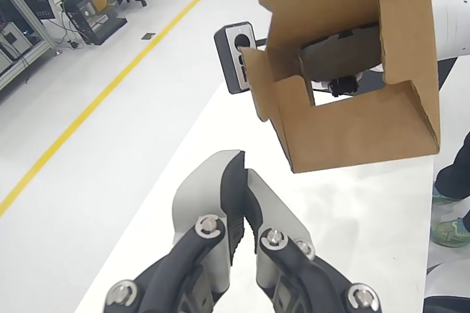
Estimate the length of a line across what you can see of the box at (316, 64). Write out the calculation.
Real span: about 8.6 cm
Endpoints: (246, 74), (435, 48)
Span in the image = sqrt((435 - 246)^2 + (74 - 48)^2) = 191 px
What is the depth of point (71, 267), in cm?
125.8
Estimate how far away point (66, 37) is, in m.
2.528
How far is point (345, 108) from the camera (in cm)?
13.6
